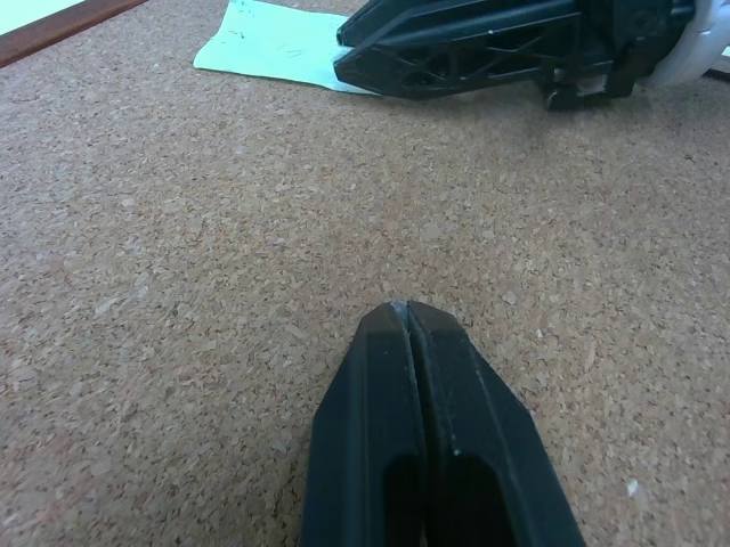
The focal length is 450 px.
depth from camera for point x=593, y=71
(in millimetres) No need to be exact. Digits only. 146
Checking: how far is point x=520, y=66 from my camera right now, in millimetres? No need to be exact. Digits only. 146
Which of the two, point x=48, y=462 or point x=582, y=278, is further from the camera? point x=582, y=278
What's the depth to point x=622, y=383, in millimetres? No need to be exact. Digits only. 99
